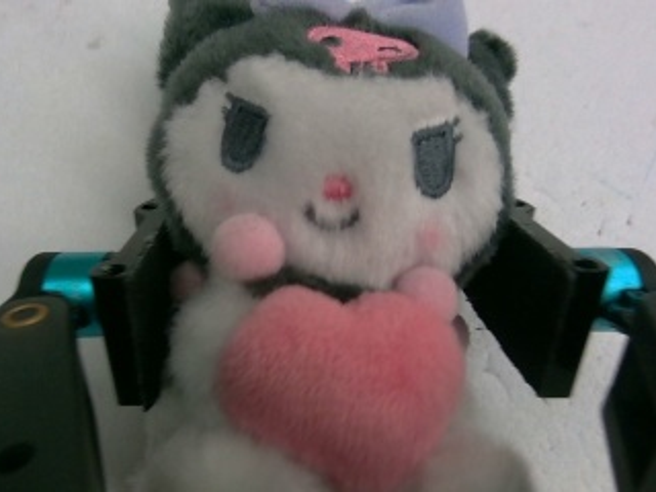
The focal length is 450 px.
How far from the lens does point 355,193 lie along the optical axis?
0.064 metres

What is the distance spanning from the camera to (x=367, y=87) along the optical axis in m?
0.065

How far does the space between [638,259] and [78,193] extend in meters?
0.121

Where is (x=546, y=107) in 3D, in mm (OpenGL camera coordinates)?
(67, 43, -142)

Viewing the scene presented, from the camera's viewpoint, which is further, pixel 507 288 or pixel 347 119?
pixel 507 288

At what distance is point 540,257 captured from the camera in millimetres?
81

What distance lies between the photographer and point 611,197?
13.5 centimetres

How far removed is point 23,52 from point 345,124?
0.109 meters

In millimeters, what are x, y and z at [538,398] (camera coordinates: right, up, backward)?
(49, -36, -109)

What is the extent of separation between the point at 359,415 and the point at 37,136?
10.9 centimetres

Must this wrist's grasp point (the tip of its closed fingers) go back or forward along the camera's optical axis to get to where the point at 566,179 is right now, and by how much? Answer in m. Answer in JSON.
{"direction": "forward", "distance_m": 0.021}

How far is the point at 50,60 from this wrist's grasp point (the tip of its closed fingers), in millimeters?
97

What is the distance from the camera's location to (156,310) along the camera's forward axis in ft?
0.246

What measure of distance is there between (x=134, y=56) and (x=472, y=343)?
119 mm

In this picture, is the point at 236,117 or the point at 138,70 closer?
the point at 236,117

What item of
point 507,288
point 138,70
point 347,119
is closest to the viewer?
point 347,119

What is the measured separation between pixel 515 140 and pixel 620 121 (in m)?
0.037

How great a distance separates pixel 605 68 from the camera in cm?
15.2

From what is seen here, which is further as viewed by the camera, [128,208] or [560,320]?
[128,208]

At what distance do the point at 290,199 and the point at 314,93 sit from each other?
0.016 metres

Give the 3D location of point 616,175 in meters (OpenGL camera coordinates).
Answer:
(0.085, 0.021, -0.138)

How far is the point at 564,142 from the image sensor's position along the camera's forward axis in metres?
0.139

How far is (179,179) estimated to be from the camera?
0.067 meters

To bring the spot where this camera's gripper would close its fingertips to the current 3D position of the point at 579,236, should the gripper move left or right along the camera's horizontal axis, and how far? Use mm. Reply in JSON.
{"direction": "right", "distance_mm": 69}

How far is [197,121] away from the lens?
6.5 centimetres

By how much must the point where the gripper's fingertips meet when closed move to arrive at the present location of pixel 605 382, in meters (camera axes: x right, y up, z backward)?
(0.068, -0.027, -0.001)

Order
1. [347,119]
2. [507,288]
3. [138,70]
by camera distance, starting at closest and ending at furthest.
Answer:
1. [347,119]
2. [507,288]
3. [138,70]
